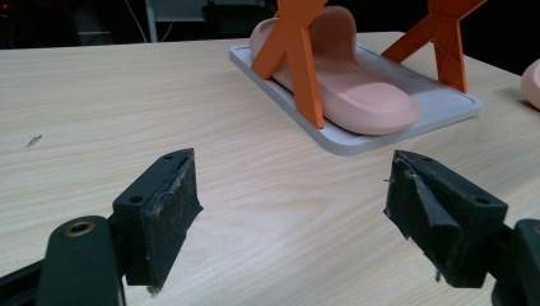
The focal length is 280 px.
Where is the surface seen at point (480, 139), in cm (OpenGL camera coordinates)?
(22.9, 1.5, -29.8)

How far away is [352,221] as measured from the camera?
0.19 metres

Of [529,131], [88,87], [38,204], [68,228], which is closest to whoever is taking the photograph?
[68,228]

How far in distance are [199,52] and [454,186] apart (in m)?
0.40

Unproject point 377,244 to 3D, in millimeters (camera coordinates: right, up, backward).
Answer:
(70, -59, -179)

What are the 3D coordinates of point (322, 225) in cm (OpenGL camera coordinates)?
(3.6, -4.8, -18.6)

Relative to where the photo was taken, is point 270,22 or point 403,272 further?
point 270,22

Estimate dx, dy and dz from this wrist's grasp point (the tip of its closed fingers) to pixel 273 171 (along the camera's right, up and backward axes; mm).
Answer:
(-7, -7, -110)

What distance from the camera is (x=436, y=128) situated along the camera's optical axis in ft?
0.99

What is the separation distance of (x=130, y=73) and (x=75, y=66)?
0.218 feet

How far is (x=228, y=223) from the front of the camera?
180mm

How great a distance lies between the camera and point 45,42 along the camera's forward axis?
4.680ft

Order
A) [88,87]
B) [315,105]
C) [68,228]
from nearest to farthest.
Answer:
[68,228] < [315,105] < [88,87]

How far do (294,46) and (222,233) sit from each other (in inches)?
7.05

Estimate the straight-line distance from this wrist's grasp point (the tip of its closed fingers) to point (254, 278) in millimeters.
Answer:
76

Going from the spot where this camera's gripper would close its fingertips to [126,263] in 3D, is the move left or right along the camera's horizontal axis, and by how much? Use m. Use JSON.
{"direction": "left", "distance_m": 0.045}

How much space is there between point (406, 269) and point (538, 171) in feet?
0.67

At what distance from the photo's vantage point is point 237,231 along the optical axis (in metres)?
0.18

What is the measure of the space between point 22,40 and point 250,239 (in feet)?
6.31

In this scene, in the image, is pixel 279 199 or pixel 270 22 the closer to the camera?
pixel 279 199

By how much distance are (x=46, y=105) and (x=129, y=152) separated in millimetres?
118

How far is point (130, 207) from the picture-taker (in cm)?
6.5

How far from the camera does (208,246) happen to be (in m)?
0.17

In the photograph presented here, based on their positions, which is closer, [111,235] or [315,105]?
[111,235]

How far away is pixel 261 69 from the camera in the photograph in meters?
0.32

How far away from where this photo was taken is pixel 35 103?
0.26 m

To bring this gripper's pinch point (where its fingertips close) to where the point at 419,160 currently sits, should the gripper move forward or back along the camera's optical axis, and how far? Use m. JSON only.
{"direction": "back", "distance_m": 0.022}
